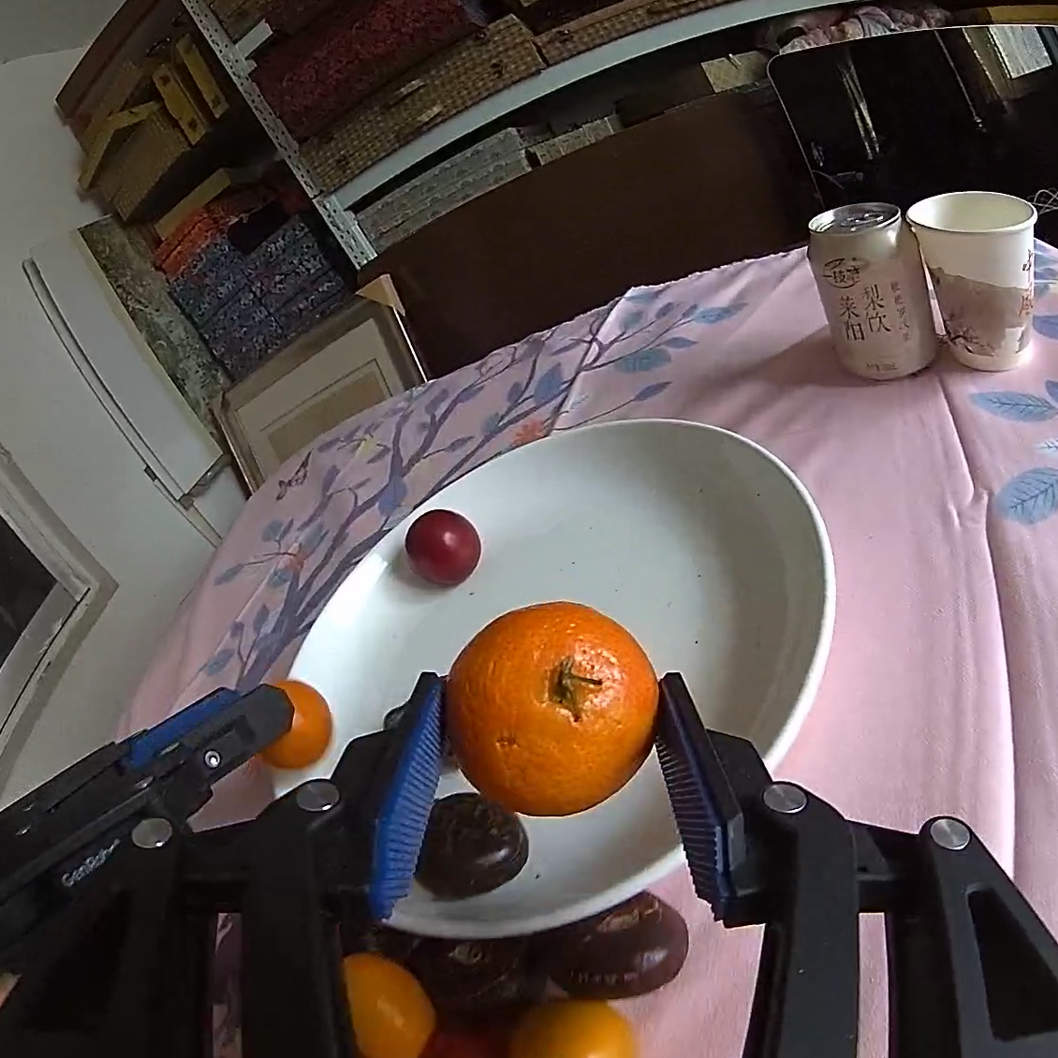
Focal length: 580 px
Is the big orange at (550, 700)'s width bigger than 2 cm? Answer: Yes
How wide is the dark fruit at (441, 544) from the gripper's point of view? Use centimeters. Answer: 4.0 cm
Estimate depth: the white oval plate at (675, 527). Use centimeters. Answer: 26.2 cm
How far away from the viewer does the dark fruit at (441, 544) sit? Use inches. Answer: 11.5 in
